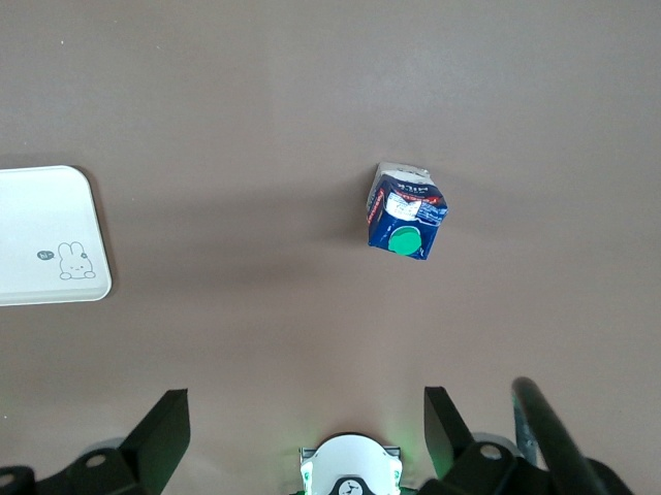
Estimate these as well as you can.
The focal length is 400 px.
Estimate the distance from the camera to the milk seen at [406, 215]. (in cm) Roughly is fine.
about 41 cm
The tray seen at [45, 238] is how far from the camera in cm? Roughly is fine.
about 63 cm
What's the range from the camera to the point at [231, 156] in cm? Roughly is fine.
about 59 cm
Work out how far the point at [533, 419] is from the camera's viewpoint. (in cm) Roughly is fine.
about 14 cm
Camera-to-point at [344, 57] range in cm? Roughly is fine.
about 55 cm
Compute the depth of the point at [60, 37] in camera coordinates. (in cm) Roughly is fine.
about 55 cm
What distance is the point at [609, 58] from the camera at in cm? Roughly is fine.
about 54 cm
